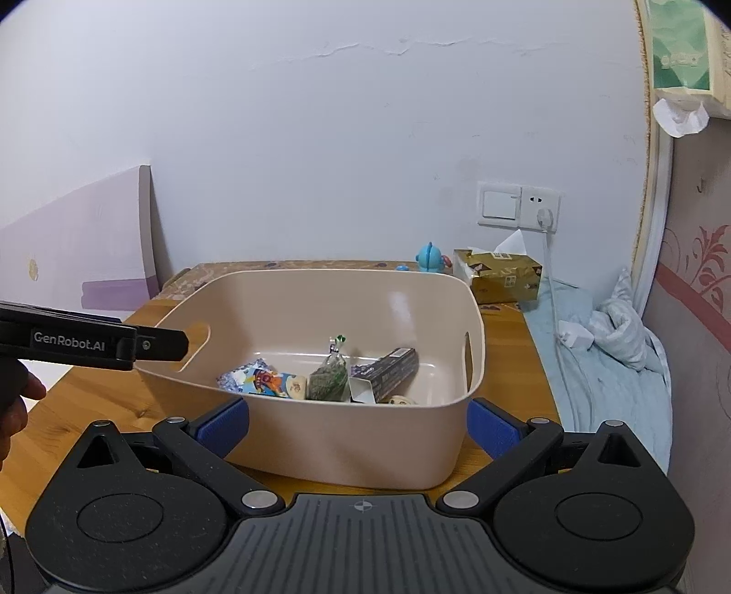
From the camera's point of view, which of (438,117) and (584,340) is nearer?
(584,340)

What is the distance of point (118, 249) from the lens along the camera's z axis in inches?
29.00

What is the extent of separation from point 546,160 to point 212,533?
732 millimetres

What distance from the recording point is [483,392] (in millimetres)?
365

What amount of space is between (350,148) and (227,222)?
0.344m

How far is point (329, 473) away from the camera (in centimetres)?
25.0

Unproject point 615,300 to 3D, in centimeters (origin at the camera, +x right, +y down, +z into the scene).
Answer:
(51.1, -4.3, 55.1)

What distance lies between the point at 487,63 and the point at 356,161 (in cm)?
33.8

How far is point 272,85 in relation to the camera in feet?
1.865

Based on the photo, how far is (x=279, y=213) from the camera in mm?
717

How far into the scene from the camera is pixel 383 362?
1.168ft

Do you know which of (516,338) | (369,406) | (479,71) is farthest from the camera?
(479,71)

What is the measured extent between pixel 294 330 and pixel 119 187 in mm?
716

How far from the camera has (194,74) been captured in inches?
22.18

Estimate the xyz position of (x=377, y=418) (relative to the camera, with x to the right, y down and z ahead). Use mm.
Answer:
(9, 59, 202)

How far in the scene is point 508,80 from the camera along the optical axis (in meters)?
0.487

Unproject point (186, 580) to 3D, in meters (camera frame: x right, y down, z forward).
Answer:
(-0.026, 0.038, 0.034)

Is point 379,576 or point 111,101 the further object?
point 111,101

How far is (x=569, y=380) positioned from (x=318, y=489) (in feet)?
1.305

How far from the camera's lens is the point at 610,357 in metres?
0.485

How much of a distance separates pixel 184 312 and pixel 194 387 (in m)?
0.153

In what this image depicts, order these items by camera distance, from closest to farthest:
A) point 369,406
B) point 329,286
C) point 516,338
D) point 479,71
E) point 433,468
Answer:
point 369,406 → point 433,468 → point 329,286 → point 516,338 → point 479,71

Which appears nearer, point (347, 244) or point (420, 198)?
point (420, 198)
